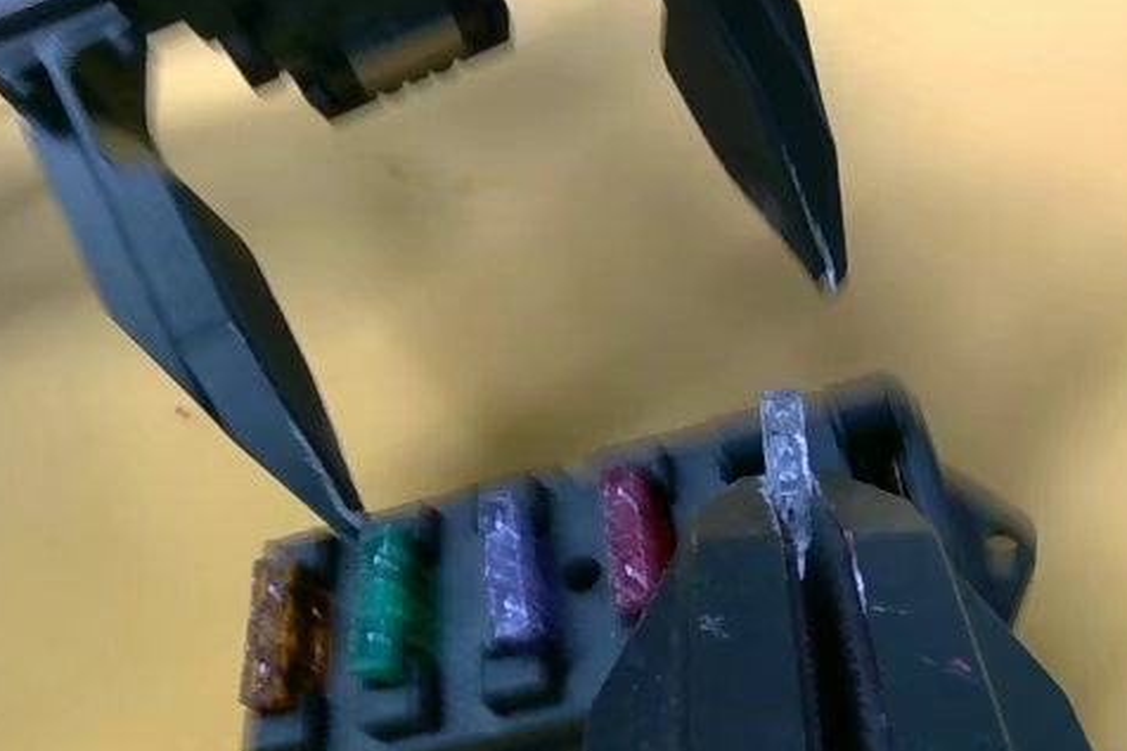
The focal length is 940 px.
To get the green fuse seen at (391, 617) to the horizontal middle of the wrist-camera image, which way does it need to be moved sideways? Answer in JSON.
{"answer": "right"}
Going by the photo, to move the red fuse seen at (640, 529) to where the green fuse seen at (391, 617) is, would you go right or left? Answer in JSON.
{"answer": "left"}
